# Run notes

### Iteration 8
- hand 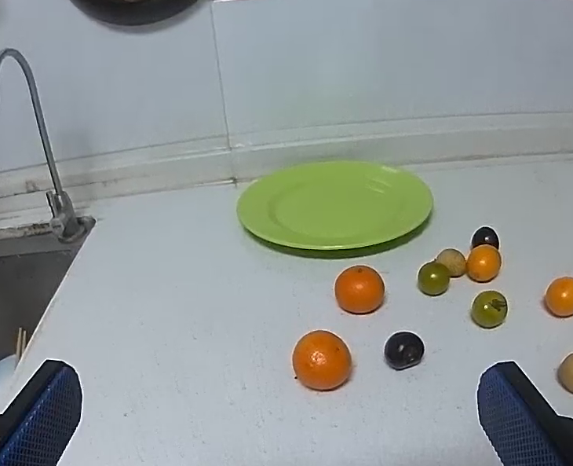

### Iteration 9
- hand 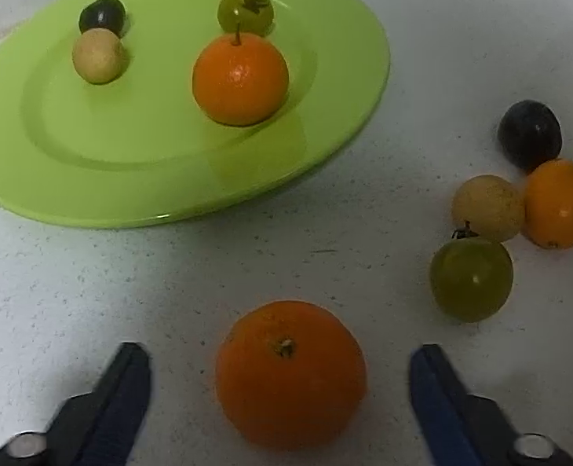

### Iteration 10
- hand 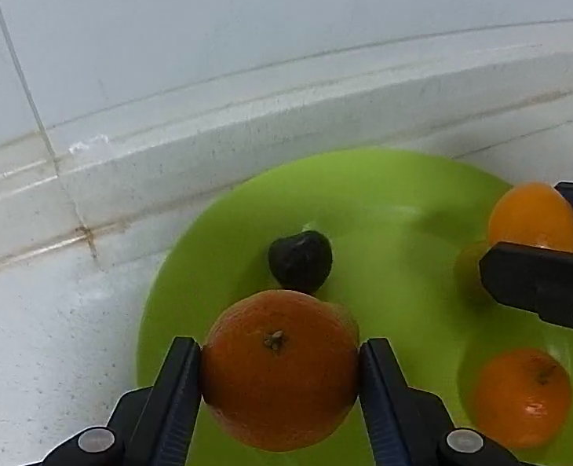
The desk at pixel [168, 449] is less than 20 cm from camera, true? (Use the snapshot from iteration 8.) No.
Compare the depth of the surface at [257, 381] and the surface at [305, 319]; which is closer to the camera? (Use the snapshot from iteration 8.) The surface at [257, 381] is nearer the lens.
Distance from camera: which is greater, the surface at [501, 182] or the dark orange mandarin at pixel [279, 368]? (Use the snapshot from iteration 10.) The surface at [501, 182] is more distant.
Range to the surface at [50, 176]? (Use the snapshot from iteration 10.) 21.6 cm or so.
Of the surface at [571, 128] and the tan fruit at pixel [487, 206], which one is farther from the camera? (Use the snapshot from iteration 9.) I'd go with the surface at [571, 128].
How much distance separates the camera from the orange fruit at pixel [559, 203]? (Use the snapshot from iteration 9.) 15.1 cm or so.
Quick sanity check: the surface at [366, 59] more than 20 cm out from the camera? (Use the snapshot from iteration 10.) Yes.
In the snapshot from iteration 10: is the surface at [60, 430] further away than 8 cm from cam Yes.
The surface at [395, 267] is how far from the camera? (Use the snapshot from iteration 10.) Maybe 22.4 cm.
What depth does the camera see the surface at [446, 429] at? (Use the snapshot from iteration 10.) Roughly 8.1 cm from the viewpoint.
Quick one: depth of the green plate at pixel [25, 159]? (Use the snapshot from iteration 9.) It's about 18.3 cm away.
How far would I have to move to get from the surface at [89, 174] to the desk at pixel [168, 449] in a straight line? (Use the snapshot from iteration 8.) Around 46.6 cm, point to point.
